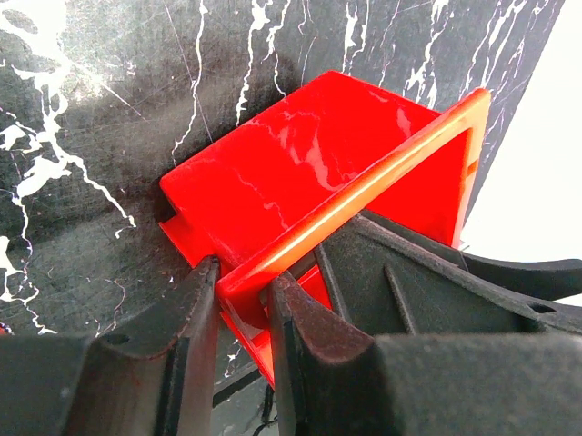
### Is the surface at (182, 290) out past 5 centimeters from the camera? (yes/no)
yes

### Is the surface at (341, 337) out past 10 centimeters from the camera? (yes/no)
no

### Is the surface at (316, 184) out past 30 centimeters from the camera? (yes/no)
no

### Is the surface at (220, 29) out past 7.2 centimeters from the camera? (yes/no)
yes

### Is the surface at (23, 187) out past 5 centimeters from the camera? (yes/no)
yes

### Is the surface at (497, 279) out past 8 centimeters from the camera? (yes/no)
yes

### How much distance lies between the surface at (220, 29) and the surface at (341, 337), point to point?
approximately 13.3 centimeters

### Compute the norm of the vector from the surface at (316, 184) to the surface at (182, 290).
approximately 6.6 centimeters

